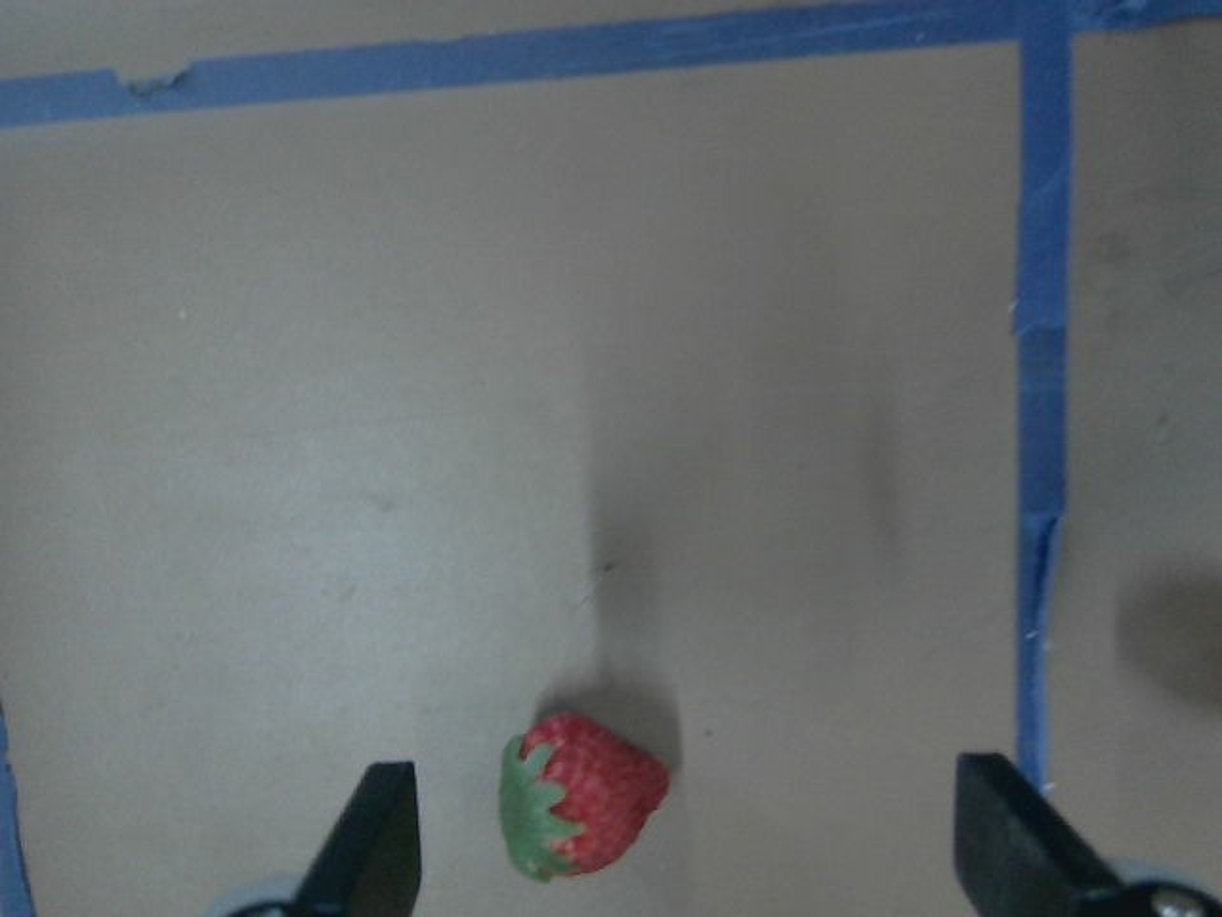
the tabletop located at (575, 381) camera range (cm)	19.0
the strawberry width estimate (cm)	3.2
